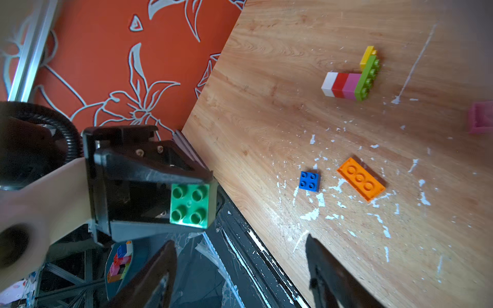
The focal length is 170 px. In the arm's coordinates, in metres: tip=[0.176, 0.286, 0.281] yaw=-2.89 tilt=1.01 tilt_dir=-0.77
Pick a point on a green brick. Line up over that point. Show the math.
Green brick: at (192, 198)
Spot straight below the gripper: (343, 227)
Error right in the image ≈ -0.040 m
Error up in the image ≈ 0.027 m
Image right, in the arm's axes = (cos(yaw), sin(yaw)) = (cos(-2.89), sin(-2.89)) = (-0.969, -0.249)
Image up, in the arm's axes = (-sin(yaw), cos(yaw)) = (0.249, -0.969)
Move = error right · image right + error up · image up = -0.040 · (-0.969, -0.249) + 0.027 · (0.249, -0.969) = (0.045, -0.016) m
New position = tip + move = (0.176, 0.286) + (0.045, -0.016) = (0.221, 0.270) m
Length of the move = √(0.045² + (-0.016)²) = 0.048 m
Lined up before the move (within 0.02 m)? 0.048 ≥ 0.02, so no
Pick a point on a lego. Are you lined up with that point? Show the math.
Lego: at (353, 172)
Spot straight below the gripper: (343, 227)
Error right in the image ≈ 0.029 m
Error up in the image ≈ 0.081 m
Image right, in the arm's axes = (cos(yaw), sin(yaw)) = (cos(-2.89), sin(-2.89)) = (-0.969, -0.249)
Image up, in the arm's axes = (-sin(yaw), cos(yaw)) = (0.249, -0.969)
Move = error right · image right + error up · image up = 0.029 · (-0.969, -0.249) + 0.081 · (0.249, -0.969) = (-0.008, -0.086) m
New position = tip + move = (0.176, 0.286) + (-0.008, -0.086) = (0.168, 0.200) m
Length of the move = √((-0.008)² + (-0.086)²) = 0.086 m
Lined up (within 0.02 m)? 0.086 ≥ 0.02, so no
